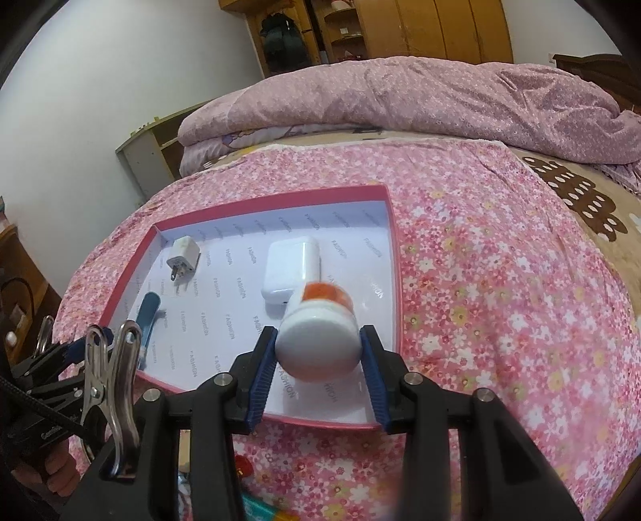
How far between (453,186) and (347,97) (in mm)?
428

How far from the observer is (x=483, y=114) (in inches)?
14.62

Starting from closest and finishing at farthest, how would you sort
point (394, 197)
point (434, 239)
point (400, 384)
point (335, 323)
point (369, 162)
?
1. point (400, 384)
2. point (335, 323)
3. point (434, 239)
4. point (394, 197)
5. point (369, 162)

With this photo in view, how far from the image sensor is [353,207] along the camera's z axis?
20.5 cm

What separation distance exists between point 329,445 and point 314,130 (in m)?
0.68

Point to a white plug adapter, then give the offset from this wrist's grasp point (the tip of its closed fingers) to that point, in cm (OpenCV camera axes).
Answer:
(183, 253), offset (-13.1, -5.1, 7.9)

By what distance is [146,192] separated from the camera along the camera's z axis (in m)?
1.29

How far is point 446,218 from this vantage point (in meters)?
0.19

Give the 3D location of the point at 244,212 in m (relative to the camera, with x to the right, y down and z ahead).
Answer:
(-0.076, -0.057, 0.233)

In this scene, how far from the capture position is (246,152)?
0.62 metres

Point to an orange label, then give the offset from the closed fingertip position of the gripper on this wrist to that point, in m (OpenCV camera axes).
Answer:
(326, 292), offset (0.002, -0.025, -0.007)

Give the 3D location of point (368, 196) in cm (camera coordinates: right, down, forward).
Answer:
(4.0, -6.1, 19.5)

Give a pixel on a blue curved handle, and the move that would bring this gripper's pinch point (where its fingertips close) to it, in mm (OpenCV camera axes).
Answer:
(146, 321), offset (-167, 13, 61)

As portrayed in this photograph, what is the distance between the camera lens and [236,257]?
22.2cm

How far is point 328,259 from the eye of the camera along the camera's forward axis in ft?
0.63

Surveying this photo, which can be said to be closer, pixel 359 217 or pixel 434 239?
pixel 434 239

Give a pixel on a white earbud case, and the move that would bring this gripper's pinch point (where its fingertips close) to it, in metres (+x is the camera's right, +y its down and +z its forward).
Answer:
[291,267], offset (-0.022, -0.038, 0.042)

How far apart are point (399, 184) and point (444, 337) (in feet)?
0.60

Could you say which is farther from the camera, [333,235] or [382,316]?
[333,235]

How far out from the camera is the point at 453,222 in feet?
0.58

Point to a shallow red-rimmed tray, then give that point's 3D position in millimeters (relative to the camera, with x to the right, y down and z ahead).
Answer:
[395,257], at (50, -8, 160)

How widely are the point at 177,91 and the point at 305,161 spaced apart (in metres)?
1.96
